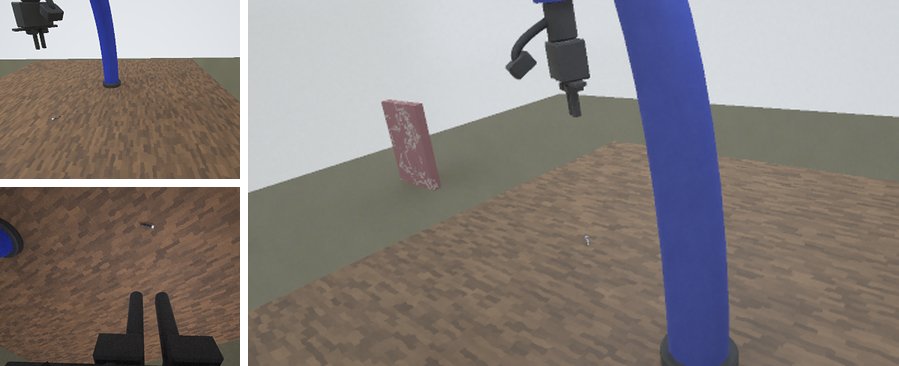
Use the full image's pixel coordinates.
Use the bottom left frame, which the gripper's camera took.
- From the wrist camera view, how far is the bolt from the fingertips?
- It measures 232 mm.
